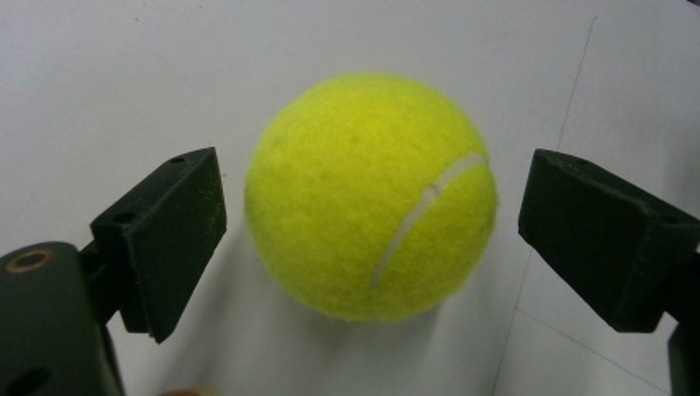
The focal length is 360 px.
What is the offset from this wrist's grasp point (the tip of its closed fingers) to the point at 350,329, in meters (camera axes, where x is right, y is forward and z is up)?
(-0.004, 0.010, -0.048)

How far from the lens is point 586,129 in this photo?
17.7 cm

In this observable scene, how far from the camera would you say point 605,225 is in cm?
7.3

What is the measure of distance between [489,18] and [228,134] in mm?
154

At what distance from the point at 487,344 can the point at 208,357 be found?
93mm

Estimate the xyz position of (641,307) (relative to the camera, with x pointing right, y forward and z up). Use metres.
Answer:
(0.056, 0.068, -0.021)

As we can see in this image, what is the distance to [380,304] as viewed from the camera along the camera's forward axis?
0.078 metres

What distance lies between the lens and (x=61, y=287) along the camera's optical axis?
0.056 metres

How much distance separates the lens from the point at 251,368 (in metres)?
0.108

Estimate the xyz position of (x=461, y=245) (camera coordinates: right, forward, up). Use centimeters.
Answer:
(2.4, 7.6, -1.0)

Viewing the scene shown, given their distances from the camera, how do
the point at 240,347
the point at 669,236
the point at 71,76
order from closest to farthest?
the point at 669,236
the point at 240,347
the point at 71,76

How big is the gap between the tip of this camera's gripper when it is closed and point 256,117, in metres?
0.060

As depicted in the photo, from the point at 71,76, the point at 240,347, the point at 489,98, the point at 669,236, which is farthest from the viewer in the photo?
the point at 489,98

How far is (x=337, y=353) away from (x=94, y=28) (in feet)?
0.514

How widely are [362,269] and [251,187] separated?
33 mm

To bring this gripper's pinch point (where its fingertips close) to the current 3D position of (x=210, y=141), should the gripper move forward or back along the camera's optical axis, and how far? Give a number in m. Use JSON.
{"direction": "forward", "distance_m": 0.026}

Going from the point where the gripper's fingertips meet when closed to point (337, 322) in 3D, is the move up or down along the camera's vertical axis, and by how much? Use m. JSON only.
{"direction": "down", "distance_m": 0.046}

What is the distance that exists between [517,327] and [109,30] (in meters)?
0.196

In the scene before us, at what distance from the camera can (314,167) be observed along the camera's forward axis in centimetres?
7.2

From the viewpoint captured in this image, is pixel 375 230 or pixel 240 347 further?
pixel 240 347

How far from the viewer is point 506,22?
197mm

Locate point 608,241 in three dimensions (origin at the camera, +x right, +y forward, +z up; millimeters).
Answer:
(52, 72, -9)

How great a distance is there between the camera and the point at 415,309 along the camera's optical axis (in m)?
0.082

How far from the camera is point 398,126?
0.238 feet

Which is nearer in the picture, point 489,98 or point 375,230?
point 375,230

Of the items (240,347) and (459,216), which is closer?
(459,216)
